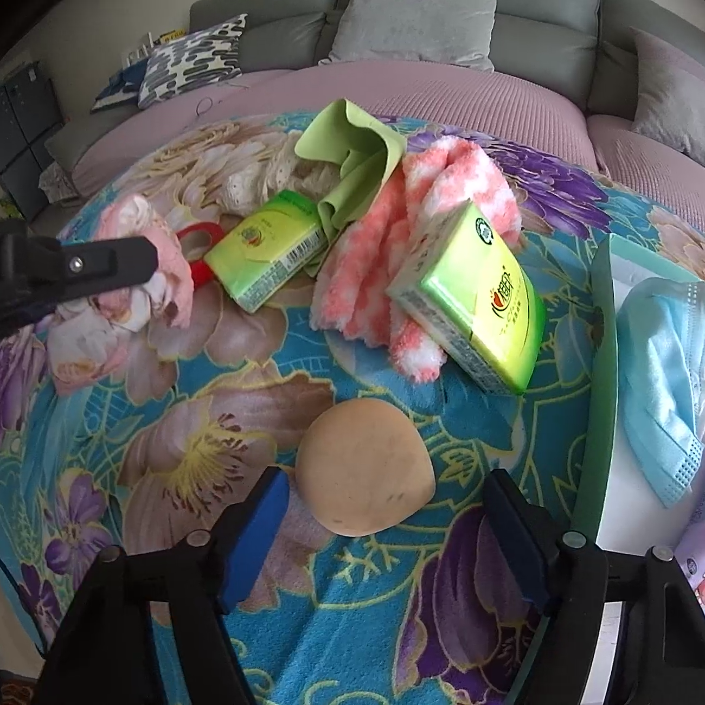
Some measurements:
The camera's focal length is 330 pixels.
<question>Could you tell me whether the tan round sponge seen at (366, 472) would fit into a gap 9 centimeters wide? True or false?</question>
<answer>true</answer>
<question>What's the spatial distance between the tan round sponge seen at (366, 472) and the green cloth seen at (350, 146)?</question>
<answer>16.6 centimeters</answer>
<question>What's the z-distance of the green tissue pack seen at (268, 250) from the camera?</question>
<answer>14.8 centimeters</answer>
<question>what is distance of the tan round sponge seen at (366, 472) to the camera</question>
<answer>10.9 centimeters</answer>
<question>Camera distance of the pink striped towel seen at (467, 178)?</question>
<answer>13.0 centimeters</answer>
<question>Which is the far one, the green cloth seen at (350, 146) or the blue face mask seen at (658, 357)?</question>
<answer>the green cloth</answer>
